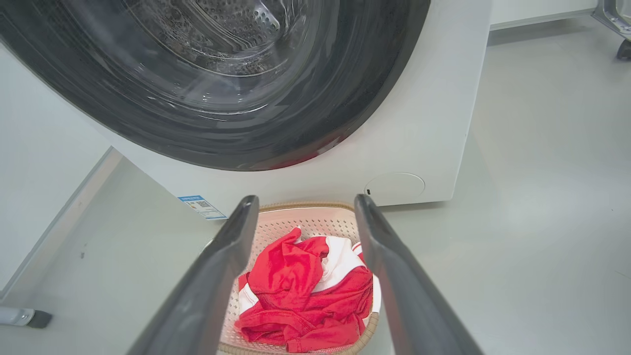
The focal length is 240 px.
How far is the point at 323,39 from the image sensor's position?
278mm

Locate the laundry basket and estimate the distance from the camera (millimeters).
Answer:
(296,219), 459 millimeters

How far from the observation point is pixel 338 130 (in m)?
0.344

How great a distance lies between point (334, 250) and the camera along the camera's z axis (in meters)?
0.439

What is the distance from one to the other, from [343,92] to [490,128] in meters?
0.508

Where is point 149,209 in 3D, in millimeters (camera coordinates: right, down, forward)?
(-588, 46, 845)

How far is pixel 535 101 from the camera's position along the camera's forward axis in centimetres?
61.6

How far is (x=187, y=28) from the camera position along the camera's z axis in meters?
0.318

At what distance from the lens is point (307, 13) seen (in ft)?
0.900

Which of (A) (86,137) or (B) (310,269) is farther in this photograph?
(A) (86,137)

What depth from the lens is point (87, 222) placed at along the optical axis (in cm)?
92.7

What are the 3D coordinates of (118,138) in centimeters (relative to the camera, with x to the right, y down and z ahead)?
(-35.6, -10.5, 42.8)

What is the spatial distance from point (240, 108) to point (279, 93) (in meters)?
0.065

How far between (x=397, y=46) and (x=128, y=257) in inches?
34.92

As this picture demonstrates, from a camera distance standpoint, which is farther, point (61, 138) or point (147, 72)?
point (61, 138)

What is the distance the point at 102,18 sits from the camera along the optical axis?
0.292 m

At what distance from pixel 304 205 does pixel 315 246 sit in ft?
0.263

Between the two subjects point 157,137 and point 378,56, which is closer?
point 378,56
